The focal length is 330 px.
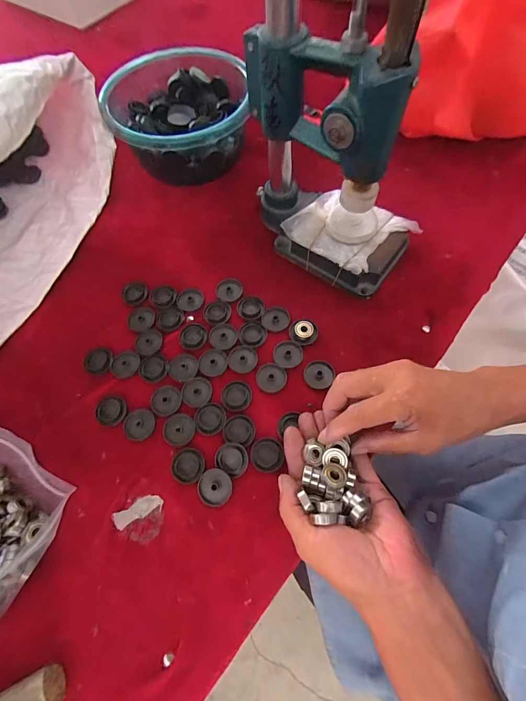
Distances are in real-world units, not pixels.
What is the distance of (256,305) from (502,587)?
334 mm

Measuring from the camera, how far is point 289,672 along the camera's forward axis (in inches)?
32.00

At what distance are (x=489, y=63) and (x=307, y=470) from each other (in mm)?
523

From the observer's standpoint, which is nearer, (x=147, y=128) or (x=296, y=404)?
(x=296, y=404)

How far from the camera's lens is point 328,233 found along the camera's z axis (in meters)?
0.405

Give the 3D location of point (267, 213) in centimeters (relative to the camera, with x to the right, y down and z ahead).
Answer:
(0.6, -18.4, 44.9)

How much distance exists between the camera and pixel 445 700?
199 millimetres

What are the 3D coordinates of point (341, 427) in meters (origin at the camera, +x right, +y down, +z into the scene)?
(0.067, 0.065, 0.281)

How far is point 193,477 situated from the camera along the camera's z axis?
0.329 meters

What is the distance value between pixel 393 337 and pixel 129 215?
0.399 meters

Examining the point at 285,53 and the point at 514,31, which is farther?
the point at 514,31

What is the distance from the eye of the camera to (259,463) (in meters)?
0.329

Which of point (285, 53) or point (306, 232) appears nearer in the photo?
point (285, 53)

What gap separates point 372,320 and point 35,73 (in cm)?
48.8

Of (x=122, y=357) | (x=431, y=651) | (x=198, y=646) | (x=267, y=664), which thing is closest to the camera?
(x=431, y=651)

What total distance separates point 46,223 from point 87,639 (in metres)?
0.493

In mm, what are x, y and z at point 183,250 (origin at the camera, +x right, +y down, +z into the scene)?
(-110, -138, 458)

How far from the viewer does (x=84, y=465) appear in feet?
1.114

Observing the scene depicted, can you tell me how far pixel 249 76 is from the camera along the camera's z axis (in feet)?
1.078

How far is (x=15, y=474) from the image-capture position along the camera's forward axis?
328 mm

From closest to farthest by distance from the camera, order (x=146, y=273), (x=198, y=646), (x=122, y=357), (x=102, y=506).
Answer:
(x=198, y=646) → (x=102, y=506) → (x=122, y=357) → (x=146, y=273)

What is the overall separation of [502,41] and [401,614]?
59.2 cm

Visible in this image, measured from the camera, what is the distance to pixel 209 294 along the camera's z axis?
1.384 ft
